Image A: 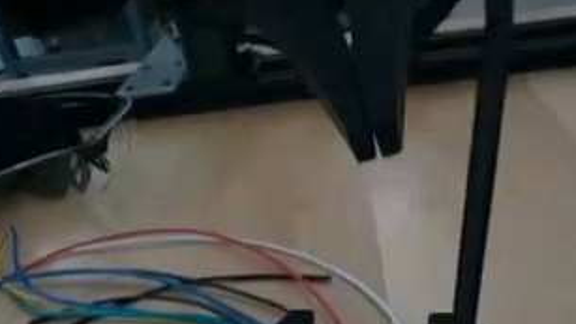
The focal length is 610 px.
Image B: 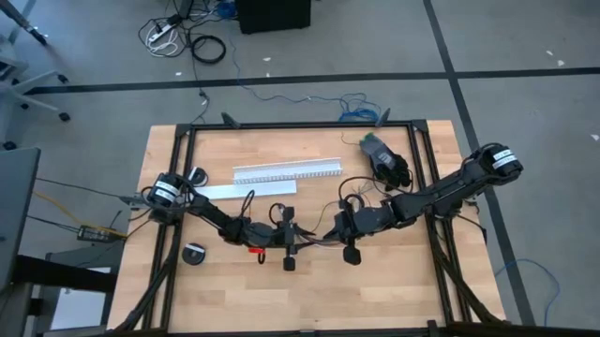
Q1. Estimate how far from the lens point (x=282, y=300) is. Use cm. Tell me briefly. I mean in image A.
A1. Its depth is about 26.8 cm.

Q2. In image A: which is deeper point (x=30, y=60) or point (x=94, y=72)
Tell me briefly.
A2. Point (x=30, y=60) is further away.

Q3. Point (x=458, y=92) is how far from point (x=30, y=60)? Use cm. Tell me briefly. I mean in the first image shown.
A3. About 284.8 cm, straight-line.

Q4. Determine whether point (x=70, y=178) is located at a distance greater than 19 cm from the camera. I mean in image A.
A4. yep

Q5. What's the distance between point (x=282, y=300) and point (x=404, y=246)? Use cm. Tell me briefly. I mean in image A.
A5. Roughly 6.7 cm.

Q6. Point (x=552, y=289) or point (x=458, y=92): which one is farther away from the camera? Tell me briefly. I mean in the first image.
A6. Point (x=458, y=92), by depth.

